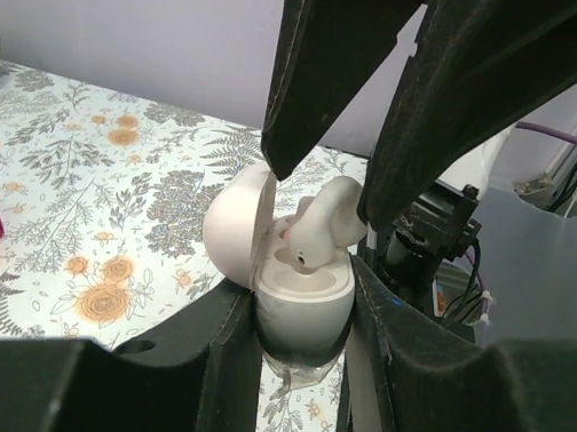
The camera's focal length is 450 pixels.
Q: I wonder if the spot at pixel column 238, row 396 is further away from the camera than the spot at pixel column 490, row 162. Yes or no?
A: No.
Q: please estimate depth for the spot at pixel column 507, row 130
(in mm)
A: Maybe 403 millimeters.
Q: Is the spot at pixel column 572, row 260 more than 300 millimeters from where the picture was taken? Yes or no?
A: Yes.
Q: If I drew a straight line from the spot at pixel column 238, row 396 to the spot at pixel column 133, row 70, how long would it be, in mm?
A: I get 747 millimeters.
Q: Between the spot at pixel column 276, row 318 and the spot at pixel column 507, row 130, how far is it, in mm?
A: Best guess: 379 millimeters.
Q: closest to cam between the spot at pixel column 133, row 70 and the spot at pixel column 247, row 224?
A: The spot at pixel column 247, row 224 is closer to the camera.
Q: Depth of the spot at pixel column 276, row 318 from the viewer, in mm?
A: Estimated at 101 millimeters.
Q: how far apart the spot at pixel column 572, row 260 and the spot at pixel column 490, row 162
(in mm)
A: My estimate is 324 millimeters.
